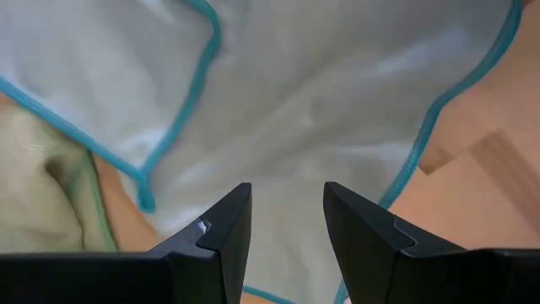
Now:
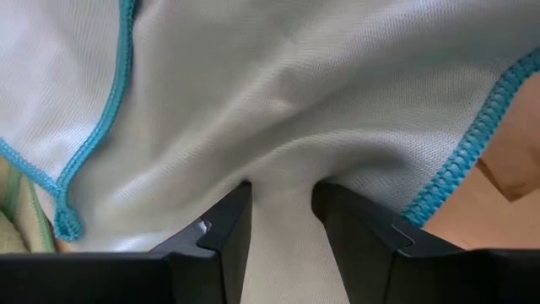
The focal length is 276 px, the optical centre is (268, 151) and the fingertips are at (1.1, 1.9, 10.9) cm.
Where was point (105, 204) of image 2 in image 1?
[173, 187]
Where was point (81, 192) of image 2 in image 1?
[157, 178]
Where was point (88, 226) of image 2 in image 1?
[161, 203]
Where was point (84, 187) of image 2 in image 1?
[159, 174]
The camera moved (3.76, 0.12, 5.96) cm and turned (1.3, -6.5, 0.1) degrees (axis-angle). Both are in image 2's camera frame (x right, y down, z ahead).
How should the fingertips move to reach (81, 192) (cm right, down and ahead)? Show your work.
Same point in image 1: (157, 178)
Lens distortion: small
Without the rotation = (157, 178) rotated by (-1.3, 6.5, -0.1) degrees = (192, 183)
Disparity in x = 192 − 81 = 111 px
Pixels from centre = 192 − 268 = -76 px
Depth = (focal length × move right − pixels from centre × move ahead) / disparity = (276 × 3.76 − (-76) × 5.96) / 111 = (1037.76 − (-452.96)) / 111 = 1490.72 / 111 = 13.4 cm
Right of the camera = (x − centre x) × depth / focal length = (81 − 268) × 13.4 / 276 = -9.1 cm
Down from the camera = (y − centre y) × depth / focal length = (192 − 151) × 13.4 / 276 = 2.0 cm
From the fingertips = (right, down, depth) − fingertips = (-9.1, 2.0, 13.4) − (1.1, 1.9, 10.9) = (-10.2, 0.1, 2.5) cm
Between the fingers? no
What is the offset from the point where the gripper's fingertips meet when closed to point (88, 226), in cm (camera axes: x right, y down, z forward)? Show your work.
Same point in image 1: (161, 203)
Lens distortion: small
Without the rotation = (161, 203) rotated by (-1.3, 6.5, -0.1) degrees = (195, 208)
Disparity in x = 195 − 88 = 107 px
Pixels from centre = 195 − 268 = -73 px
Depth = (focal length × move right − pixels from centre × move ahead) / disparity = (276 × 3.76 − (-73) × 5.96) / 107 = (1037.76 − (-435.08)) / 107 = 1472.84 / 107 = 13.8 cm
Right of the camera = (x − centre x) × depth / focal length = (88 − 268) × 13.8 / 276 = -9.0 cm
Down from the camera = (y − centre y) × depth / focal length = (226 − 151) × 13.8 / 276 = 3.8 cm
From the fingertips = (right, down, depth) − fingertips = (-9.0, 3.8, 13.8) − (1.1, 1.9, 10.9) = (-10.1, 1.9, 2.9) cm
Between the fingers? no
